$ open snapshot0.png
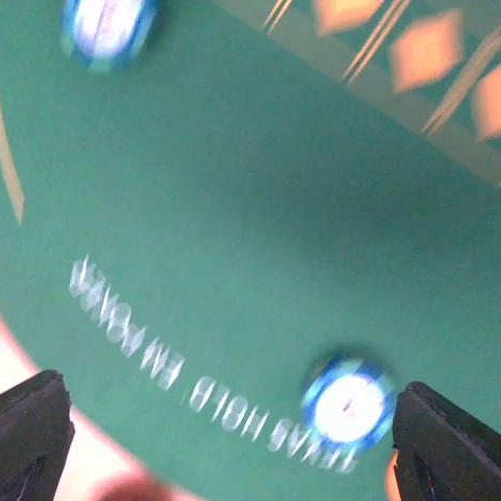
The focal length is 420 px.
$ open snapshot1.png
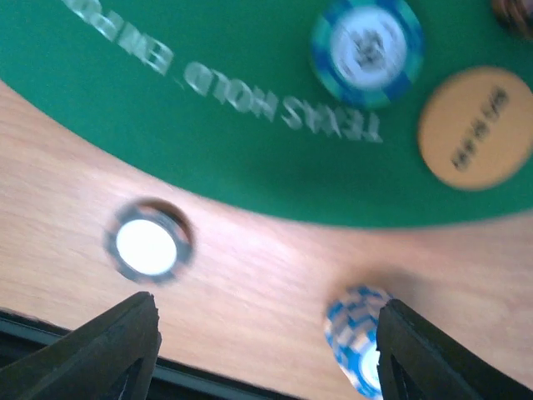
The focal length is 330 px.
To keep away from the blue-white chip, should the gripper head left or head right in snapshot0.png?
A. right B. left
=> B. left
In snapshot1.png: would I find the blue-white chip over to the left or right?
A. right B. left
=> A. right
